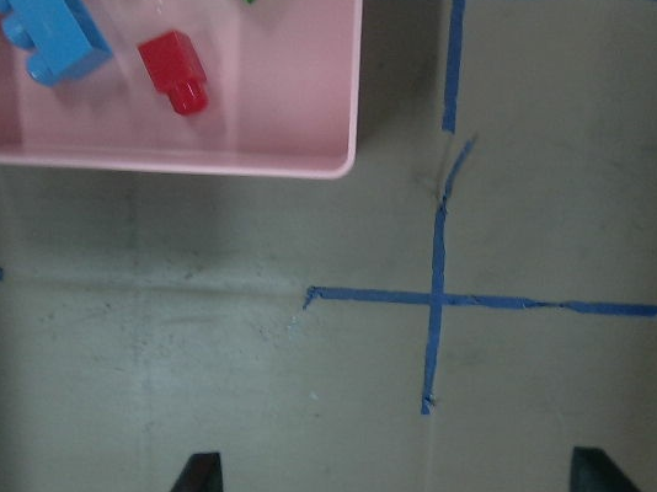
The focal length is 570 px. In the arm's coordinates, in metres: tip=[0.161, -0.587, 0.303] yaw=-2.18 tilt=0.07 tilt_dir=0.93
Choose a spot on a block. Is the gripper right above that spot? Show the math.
Block: pixel (48, 22)
Spot straight below the gripper: (393, 286)
Offset right in the picture ≈ -0.247 m
Offset up in the picture ≈ 0.204 m
Picture right, in the arm's axes = (cos(yaw), sin(yaw)) = (cos(-2.18), sin(-2.18)) = (-0.572, -0.820)
Picture up, in the arm's axes = (-sin(yaw), cos(yaw)) = (0.820, -0.572)
Move = offset right × picture right + offset up × picture up = -0.247 × (-0.572, -0.820) + 0.204 × (0.820, -0.572) = (0.309, 0.086) m
Goal = tip + move = (0.161, -0.587) + (0.309, 0.086) = (0.470, -0.501) m
Length of the move = √(0.309² + 0.086²) = 0.321 m
Lined up (within 0.02 m)? 0.321 ≥ 0.02, so no
